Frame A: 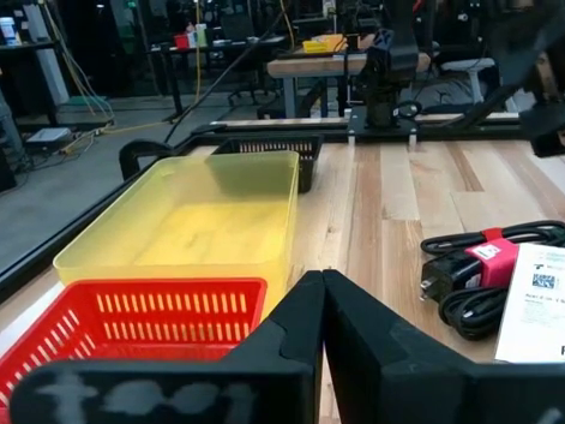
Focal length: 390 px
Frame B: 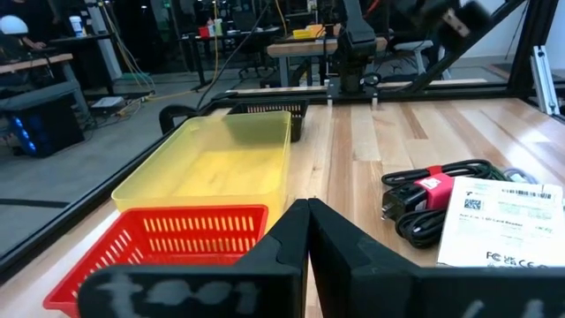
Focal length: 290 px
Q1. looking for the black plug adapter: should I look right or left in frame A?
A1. right

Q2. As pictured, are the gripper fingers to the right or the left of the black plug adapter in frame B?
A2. left

